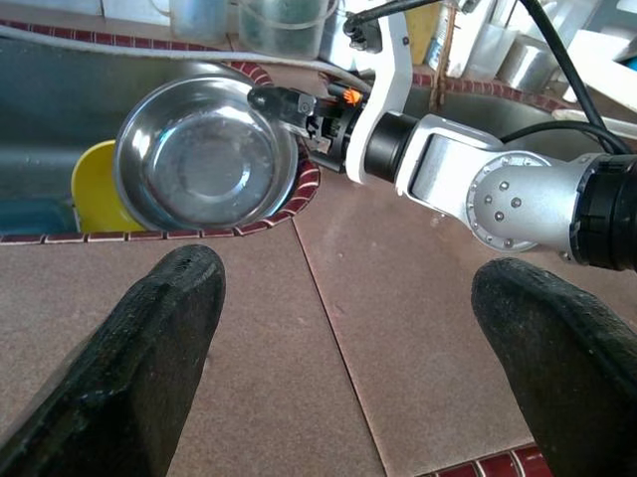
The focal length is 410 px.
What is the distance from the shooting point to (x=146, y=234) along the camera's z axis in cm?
22.5

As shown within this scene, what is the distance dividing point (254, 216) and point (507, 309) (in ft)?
0.791

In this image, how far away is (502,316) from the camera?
88 mm

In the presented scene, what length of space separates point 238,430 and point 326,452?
37 millimetres

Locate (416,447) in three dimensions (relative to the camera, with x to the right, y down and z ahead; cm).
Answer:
(4.0, 9.0, 16.9)

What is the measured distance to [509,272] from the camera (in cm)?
8.9

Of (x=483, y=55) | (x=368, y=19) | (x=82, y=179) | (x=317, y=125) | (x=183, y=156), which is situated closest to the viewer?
(x=368, y=19)

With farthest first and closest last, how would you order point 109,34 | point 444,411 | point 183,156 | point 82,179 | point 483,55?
point 483,55 > point 109,34 > point 82,179 > point 183,156 > point 444,411

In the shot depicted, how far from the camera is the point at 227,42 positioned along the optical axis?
1.584 feet

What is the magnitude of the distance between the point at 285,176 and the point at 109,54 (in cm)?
28.0

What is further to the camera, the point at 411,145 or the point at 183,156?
the point at 183,156

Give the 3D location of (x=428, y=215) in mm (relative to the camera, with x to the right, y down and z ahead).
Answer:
(80, -17, 302)

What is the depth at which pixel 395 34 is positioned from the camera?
0.843ft

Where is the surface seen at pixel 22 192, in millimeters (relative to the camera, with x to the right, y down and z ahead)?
(-338, -50, 443)

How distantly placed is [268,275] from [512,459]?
0.146m

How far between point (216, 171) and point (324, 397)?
0.224 meters

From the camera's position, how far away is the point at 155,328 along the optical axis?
66 mm

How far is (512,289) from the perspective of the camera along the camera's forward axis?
0.279 feet

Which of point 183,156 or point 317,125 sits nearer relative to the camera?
point 317,125

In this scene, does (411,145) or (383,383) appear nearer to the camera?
(383,383)

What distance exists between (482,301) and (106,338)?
0.080 metres

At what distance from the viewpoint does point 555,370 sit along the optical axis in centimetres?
7.0

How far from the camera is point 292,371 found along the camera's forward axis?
0.182 m
